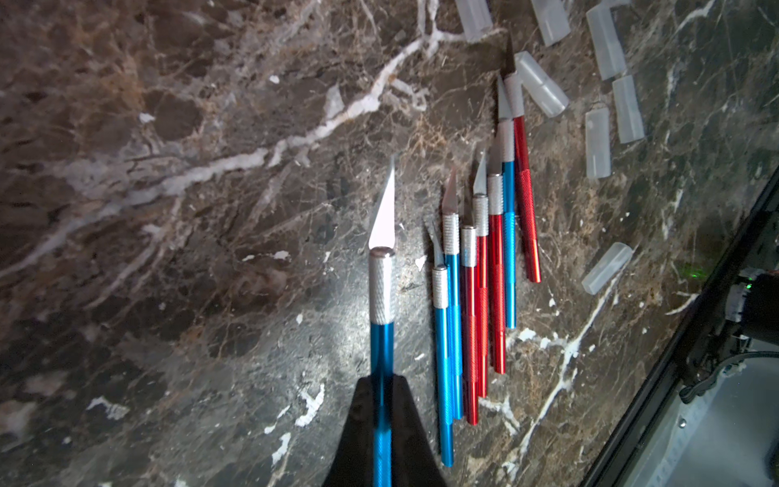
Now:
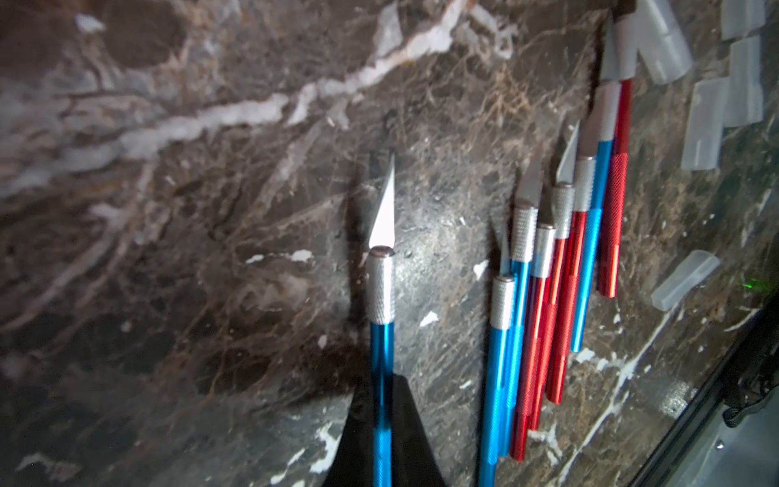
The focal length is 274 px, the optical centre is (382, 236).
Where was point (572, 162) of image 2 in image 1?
[484, 178]
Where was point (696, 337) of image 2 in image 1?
[637, 320]
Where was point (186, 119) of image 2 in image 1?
[202, 168]
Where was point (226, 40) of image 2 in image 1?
[227, 119]
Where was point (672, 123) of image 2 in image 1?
[572, 144]
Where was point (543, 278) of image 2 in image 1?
[472, 267]
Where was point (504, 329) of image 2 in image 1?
[444, 308]
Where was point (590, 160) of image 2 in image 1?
[498, 176]
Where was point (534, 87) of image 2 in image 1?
[448, 128]
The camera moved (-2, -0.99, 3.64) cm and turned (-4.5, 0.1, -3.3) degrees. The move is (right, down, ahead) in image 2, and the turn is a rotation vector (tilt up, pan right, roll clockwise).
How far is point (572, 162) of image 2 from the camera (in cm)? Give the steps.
Same point in image 1: (484, 178)
Lens distortion: small
Corrected for the turn = (484, 178) rotated by (4.5, -0.1, 3.3) degrees = (489, 161)
Parallax in x = 489 - 572 = -83 px
Pixels from centre = 489 - 382 = 107 px
Depth = (focal length * move right - pixels from centre * move ahead) / parallax = (274 * (-2) - 107 * 3.64) / (-83) = (-548 - 389.48) / (-83) = -937.48 / (-83) = 11.3 cm
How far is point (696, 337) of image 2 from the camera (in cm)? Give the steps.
Same point in image 1: (637, 320)
Lens distortion: small
Corrected for the turn = (637, 320) rotated by (4.5, -0.1, 3.3) degrees = (626, 311)
Parallax in x = 626 - 696 = -70 px
Pixels from centre = 626 - 382 = 244 px
Depth = (focal length * move right - pixels from centre * move ahead) / parallax = (274 * (-2) - 244 * 3.64) / (-70) = (-548 - 888.16) / (-70) = -1436.16 / (-70) = 20.5 cm
